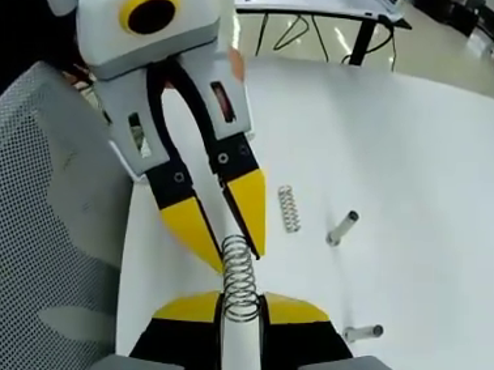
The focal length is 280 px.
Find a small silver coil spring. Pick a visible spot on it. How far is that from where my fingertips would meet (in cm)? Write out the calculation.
Where the fingertips would meet: pixel (243, 299), depth ≈ 12.5 cm
Small silver coil spring: pixel (284, 194), depth ≈ 30.9 cm
Forward = object depth - fingertip depth = 30.9 - 12.5 = 18.4 cm
Right of the fingertips ≈ 5.1 cm
Down from the fingertips ≈ -3.8 cm
Distance = sqrt(forward^2 + right^2 + down^2) = sqrt(18.4^2 + 5.1^2 + (-3.8)^2) = 19.5 cm
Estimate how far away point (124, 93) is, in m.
0.143
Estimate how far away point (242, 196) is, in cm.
14.7
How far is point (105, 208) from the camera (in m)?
0.284
